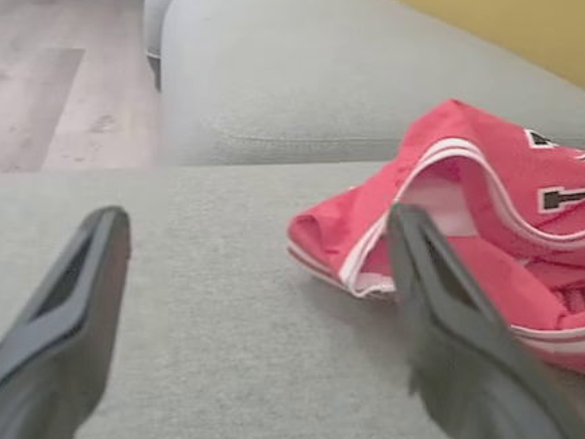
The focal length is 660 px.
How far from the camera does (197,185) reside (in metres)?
0.44

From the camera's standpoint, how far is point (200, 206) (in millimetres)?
411

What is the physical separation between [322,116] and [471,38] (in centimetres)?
50.5

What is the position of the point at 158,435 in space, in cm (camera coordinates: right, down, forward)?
(-4.9, 7.9, 24.4)

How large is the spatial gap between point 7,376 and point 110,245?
0.090 feet

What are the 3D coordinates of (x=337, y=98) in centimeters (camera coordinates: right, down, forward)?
(5.0, -13.7, 73.3)

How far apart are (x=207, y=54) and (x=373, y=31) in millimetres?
282

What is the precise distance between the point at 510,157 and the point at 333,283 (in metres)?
0.10

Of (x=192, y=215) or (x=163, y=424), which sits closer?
(x=163, y=424)

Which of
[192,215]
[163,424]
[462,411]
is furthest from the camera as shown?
[192,215]

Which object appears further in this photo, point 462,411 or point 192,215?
point 192,215

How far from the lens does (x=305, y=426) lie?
9.99 inches

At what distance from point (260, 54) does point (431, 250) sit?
799mm

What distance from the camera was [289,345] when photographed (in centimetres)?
29.1

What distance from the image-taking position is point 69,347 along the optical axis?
0.08m

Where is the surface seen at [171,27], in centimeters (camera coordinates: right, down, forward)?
(-25.2, -39.9, 132.0)

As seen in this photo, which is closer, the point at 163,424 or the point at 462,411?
the point at 462,411

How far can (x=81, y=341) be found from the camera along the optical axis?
0.263ft

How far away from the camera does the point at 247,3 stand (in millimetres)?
1204

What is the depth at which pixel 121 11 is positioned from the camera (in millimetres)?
2976

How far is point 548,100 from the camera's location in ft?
2.59

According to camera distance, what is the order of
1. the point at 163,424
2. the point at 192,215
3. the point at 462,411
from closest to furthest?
the point at 462,411 < the point at 163,424 < the point at 192,215

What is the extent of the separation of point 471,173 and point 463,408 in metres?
0.21
